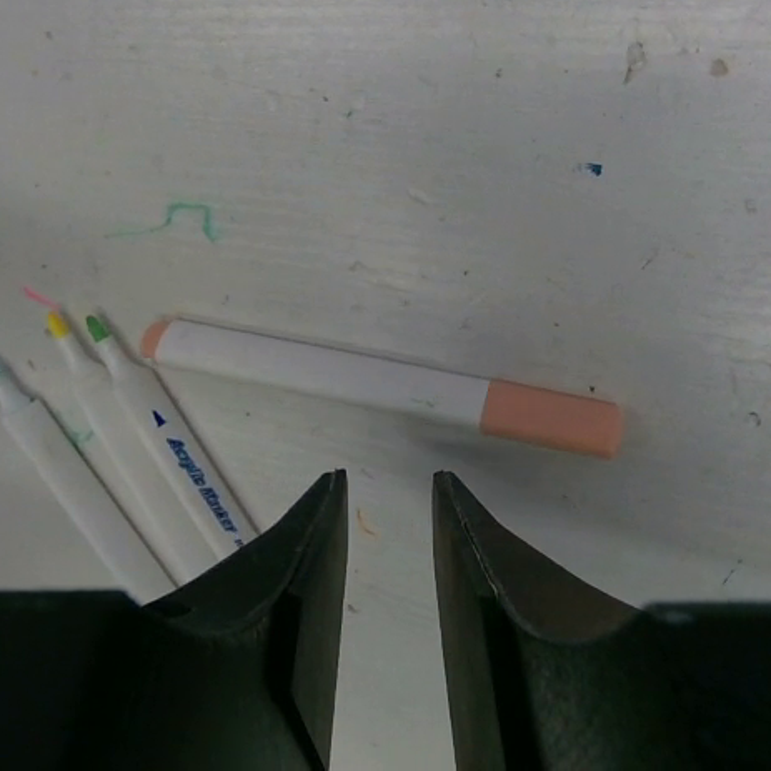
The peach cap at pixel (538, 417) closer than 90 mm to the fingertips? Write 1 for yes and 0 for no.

1

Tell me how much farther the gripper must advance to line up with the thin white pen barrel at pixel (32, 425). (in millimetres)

Something like 37 mm.

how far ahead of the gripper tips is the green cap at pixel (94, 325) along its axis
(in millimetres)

47 mm from the fingertips.

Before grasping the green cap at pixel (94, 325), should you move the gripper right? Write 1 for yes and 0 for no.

0

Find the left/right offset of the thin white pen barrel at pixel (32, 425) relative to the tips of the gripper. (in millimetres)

That's 111 mm to the left.

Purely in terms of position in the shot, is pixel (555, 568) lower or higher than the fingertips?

In the shot, pixel (555, 568) appears lower than the fingertips.

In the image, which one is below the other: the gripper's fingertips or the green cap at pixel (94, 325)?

The gripper's fingertips appear below the green cap at pixel (94, 325) in the image.

